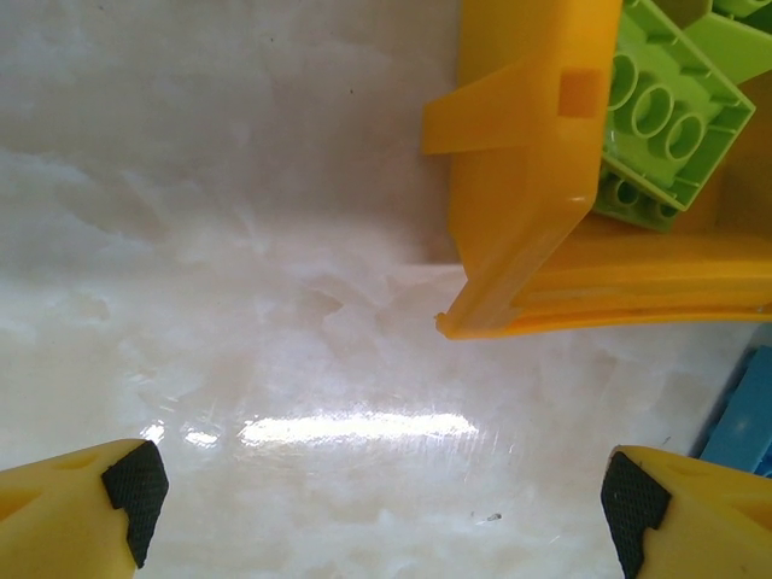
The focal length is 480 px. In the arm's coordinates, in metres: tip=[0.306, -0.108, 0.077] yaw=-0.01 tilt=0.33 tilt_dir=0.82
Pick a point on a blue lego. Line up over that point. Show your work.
Blue lego: at (738, 445)
Where the gripper would land: (336, 357)
Error right in the picture ≈ 0.152 m
Error up in the picture ≈ -0.041 m
Picture right, in the arm's axes = (cos(yaw), sin(yaw)) = (cos(-0.01), sin(-0.01)) = (1.000, -0.010)
Picture up, in the arm's axes = (-sin(yaw), cos(yaw)) = (0.010, 1.000)
Move = error right · picture right + error up · picture up = 0.152 · (1.000, -0.010) + (-0.041) · (0.010, 1.000) = (0.152, -0.043) m
Target = tip + move = (0.306, -0.108) + (0.152, -0.043) = (0.458, -0.151) m
Length of the move = √(0.152² + (-0.043)²) = 0.158 m
Already lined up (within 0.02 m)? 0.158 ≥ 0.02, so no
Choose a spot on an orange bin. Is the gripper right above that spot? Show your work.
Orange bin: at (574, 265)
Where the gripper would land: (336, 357)
Error right in the picture ≈ 0.053 m
Error up in the picture ≈ 0.036 m
Picture right, in the arm's axes = (cos(yaw), sin(yaw)) = (cos(-0.01), sin(-0.01)) = (1.000, -0.010)
Picture up, in the arm's axes = (-sin(yaw), cos(yaw)) = (0.010, 1.000)
Move = error right · picture right + error up · picture up = 0.053 · (1.000, -0.010) + 0.036 · (0.010, 1.000) = (0.053, 0.035) m
Target = tip + move = (0.306, -0.108) + (0.053, 0.035) = (0.359, -0.073) m
Length of the move = √(0.053² + 0.035²) = 0.064 m
Lined up (within 0.02 m)? 0.064 ≥ 0.02, so no
